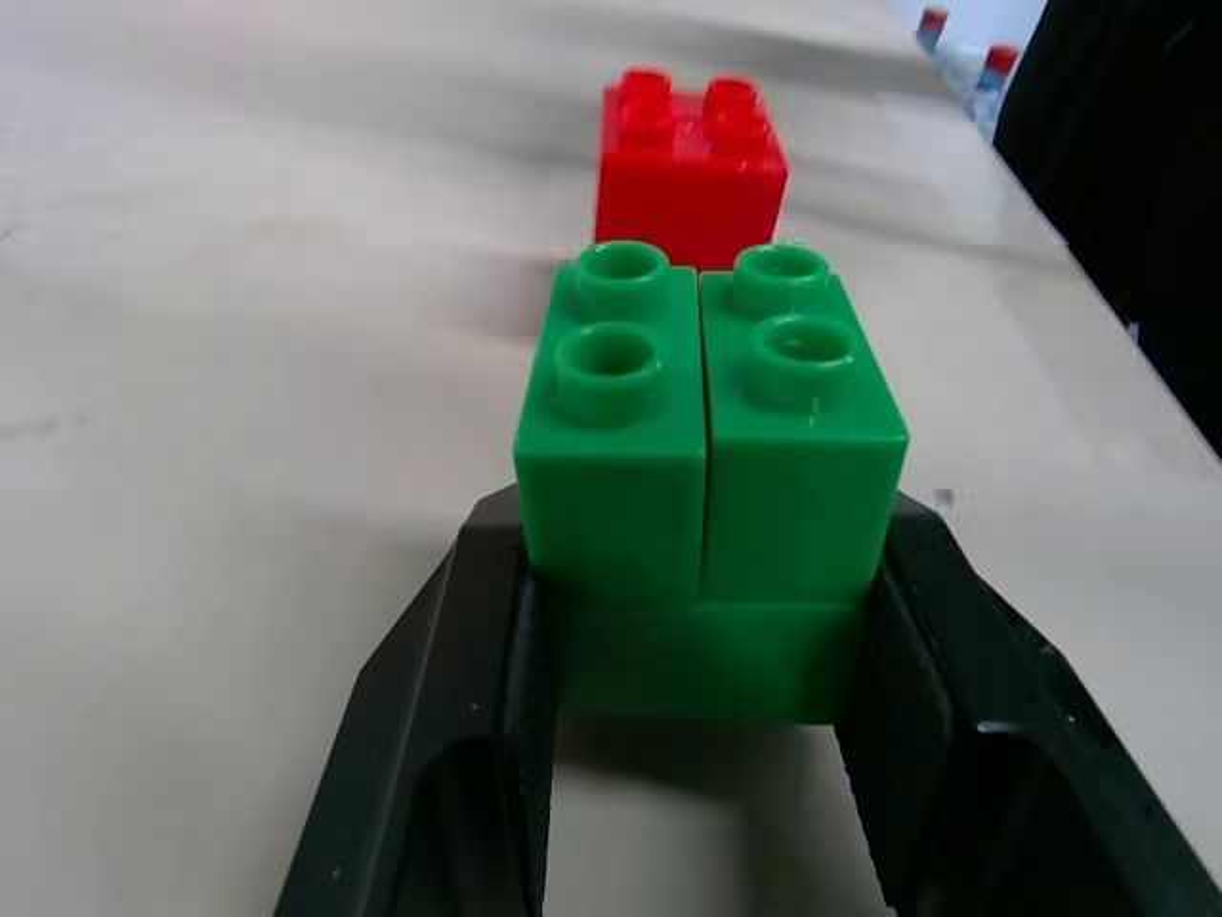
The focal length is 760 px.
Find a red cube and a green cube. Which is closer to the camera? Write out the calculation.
Red cube: at (686, 165), depth ≈ 12.0 cm
Green cube: at (695, 459), depth ≈ 6.4 cm
Compare the depths: 6.4 < 12.0
Answer: green cube
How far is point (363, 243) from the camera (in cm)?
15.7
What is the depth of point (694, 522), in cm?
6.7
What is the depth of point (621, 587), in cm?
7.2
